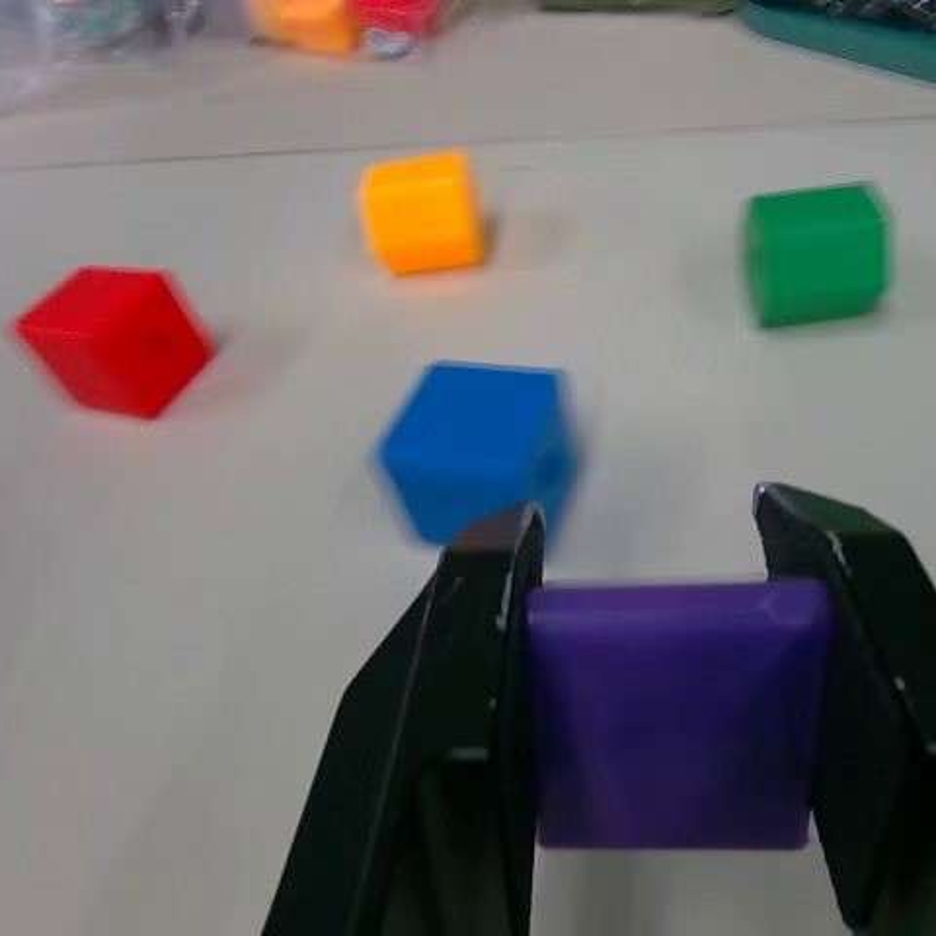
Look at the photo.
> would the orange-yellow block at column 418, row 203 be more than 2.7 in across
No
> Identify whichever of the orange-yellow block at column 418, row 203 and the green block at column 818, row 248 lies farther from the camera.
The orange-yellow block
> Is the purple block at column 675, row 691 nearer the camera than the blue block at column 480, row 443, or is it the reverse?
The purple block
